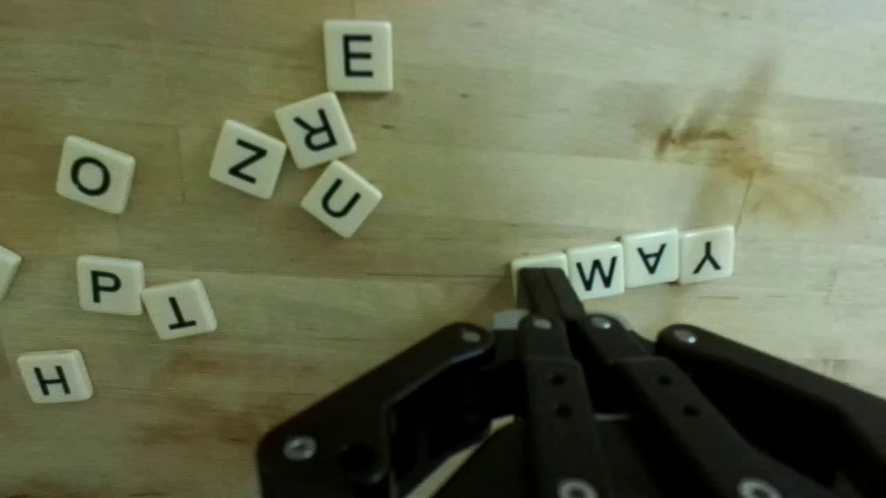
Which way could the pale block at (53, 369) slide in the image and risk hitting the tile at (342, 198), right or left?
Right
With the camera looking straight north, which compass direction, west or east, leads from the tile at (342, 198) toward the pale block at (53, 369)?
West
